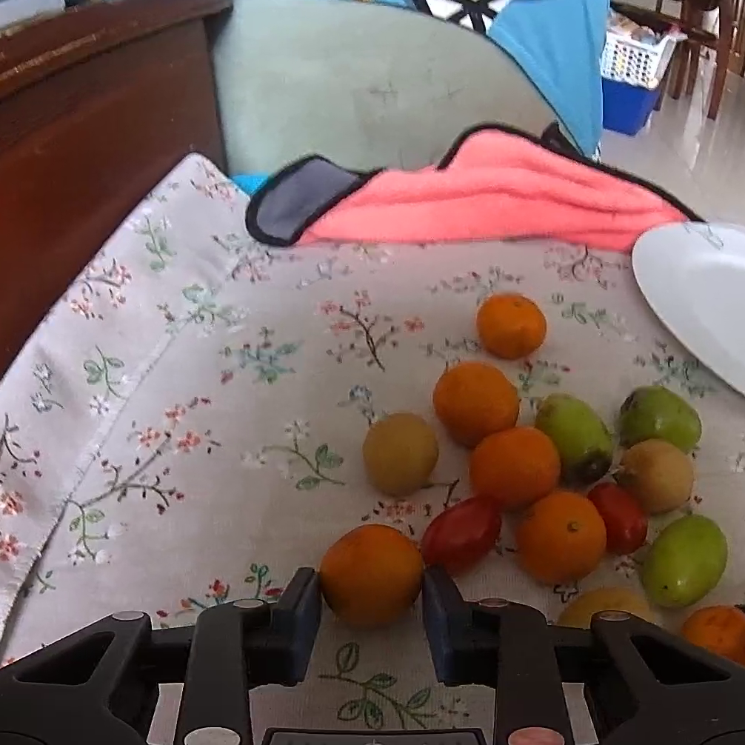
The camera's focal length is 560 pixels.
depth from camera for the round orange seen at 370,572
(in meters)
0.15
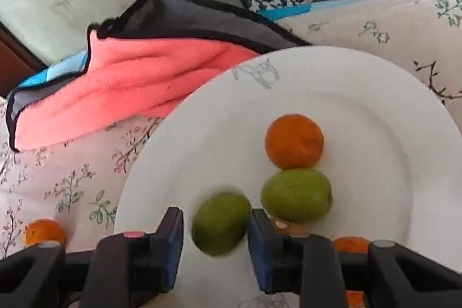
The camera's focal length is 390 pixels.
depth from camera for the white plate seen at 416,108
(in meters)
0.18
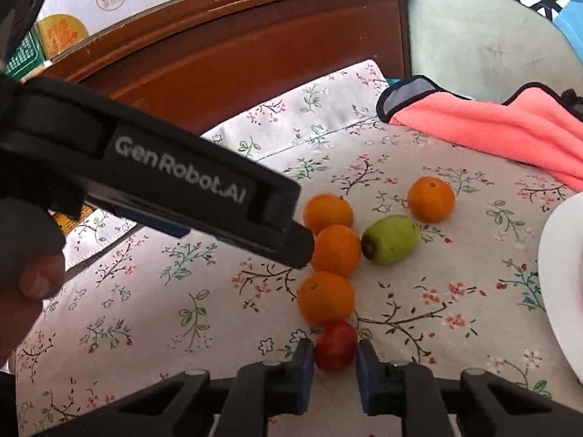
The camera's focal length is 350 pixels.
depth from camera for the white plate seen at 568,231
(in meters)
0.19
